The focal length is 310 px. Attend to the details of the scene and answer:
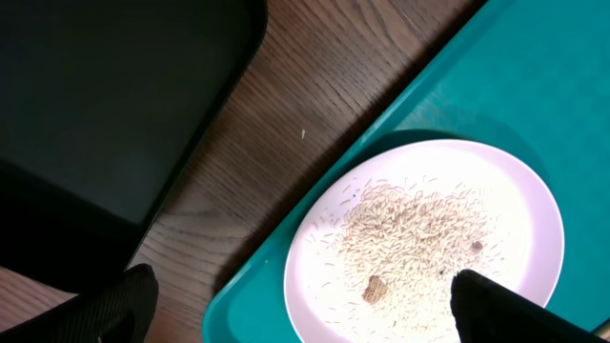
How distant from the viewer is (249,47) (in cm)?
17.3

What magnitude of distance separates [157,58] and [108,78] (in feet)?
0.099

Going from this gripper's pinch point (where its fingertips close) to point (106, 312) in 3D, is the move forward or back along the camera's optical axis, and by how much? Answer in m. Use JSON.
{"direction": "back", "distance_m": 0.024}

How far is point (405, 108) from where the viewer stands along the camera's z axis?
184mm

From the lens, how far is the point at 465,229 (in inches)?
8.08

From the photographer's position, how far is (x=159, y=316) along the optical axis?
22.3cm

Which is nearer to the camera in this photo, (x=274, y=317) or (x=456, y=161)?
(x=456, y=161)

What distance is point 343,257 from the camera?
20.2 cm

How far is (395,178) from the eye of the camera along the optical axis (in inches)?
7.47

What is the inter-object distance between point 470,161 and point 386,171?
0.174ft

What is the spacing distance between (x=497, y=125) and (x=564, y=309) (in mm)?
173

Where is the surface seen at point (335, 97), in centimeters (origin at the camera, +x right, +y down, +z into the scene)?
(1.7, -4.5, 18.7)

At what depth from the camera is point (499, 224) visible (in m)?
0.205

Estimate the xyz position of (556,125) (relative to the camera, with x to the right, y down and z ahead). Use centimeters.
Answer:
(16.3, -3.1, 20.1)

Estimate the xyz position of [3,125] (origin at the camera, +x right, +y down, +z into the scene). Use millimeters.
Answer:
(-172, -27, 174)

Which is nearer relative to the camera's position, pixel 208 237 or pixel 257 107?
pixel 257 107

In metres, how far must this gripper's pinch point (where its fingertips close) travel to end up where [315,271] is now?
0.112

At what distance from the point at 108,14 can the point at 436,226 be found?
22.8 centimetres

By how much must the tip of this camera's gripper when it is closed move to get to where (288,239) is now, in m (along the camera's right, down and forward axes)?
(-0.011, 0.010, 0.108)

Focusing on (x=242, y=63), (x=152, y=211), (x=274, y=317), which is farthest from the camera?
(x=274, y=317)

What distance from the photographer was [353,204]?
0.191 meters

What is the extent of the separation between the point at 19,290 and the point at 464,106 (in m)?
0.316

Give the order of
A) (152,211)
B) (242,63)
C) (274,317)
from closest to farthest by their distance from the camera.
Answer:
(242,63)
(152,211)
(274,317)

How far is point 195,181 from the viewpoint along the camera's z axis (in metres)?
0.195

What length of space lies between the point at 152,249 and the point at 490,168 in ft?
0.739

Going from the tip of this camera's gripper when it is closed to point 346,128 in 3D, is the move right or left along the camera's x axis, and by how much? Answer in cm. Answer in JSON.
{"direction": "right", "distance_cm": 2.5}
